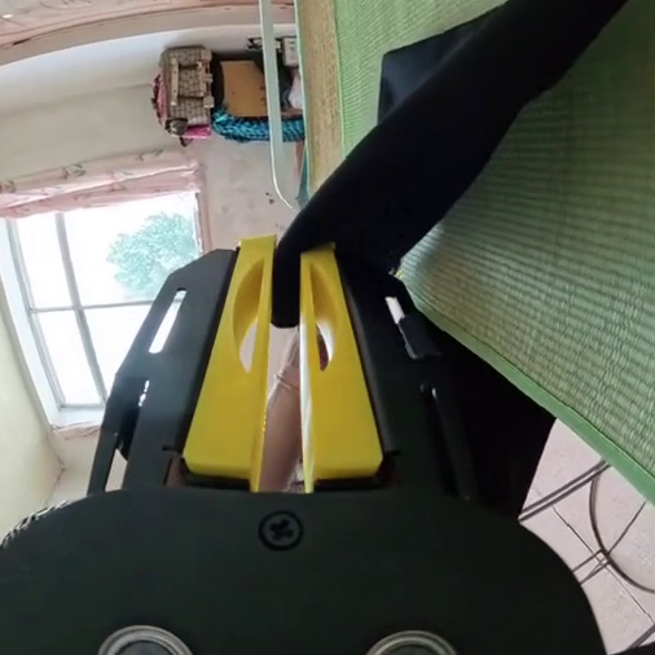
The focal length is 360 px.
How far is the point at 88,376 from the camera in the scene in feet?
11.668

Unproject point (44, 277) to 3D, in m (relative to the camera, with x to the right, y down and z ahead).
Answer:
(-2.818, -0.380, 2.931)

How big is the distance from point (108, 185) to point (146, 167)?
407 millimetres

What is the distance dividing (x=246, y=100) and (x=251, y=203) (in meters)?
1.037

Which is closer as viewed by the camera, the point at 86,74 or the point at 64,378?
the point at 86,74

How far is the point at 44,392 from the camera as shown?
11.024 feet

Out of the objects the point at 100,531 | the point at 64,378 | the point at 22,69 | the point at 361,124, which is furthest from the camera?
the point at 64,378

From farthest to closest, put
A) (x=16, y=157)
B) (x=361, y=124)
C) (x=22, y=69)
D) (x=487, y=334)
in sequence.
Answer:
(x=16, y=157)
(x=22, y=69)
(x=361, y=124)
(x=487, y=334)

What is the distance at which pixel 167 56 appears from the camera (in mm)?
1654

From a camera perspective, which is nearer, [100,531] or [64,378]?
[100,531]

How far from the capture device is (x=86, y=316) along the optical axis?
322.6 cm

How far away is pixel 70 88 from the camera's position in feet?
6.370

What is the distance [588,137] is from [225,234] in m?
3.100

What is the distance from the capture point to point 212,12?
139.1 centimetres

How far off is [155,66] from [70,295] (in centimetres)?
239.5

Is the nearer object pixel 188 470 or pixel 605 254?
pixel 188 470

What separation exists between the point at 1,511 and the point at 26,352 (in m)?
1.708

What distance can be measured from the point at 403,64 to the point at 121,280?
11.472 ft

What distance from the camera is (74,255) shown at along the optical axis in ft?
9.510

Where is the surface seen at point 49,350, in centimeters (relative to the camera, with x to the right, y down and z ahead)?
(-302.1, 38.8, 331.1)

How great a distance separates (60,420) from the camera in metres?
3.541

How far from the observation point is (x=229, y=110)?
6.475 ft

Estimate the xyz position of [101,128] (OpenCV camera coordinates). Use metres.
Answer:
(-1.855, -1.574, 2.305)
